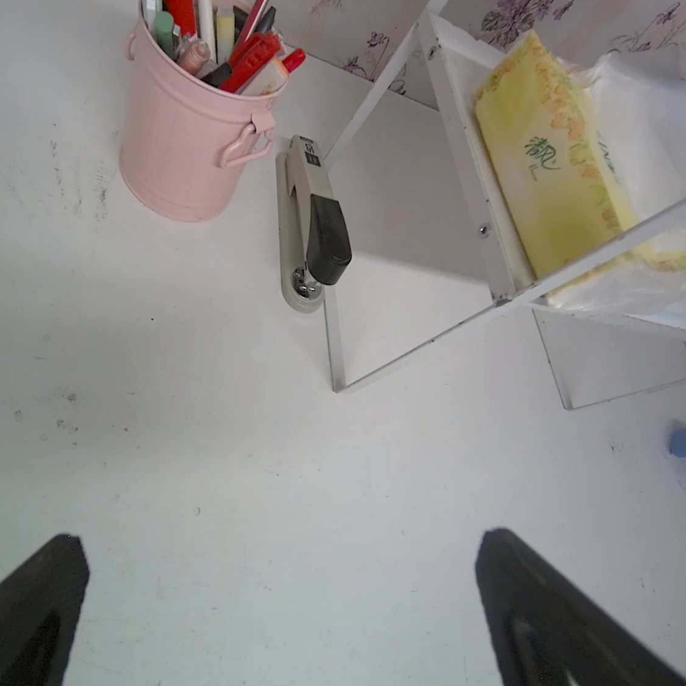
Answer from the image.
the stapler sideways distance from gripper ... 2 cm to the right
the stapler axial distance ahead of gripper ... 23 cm
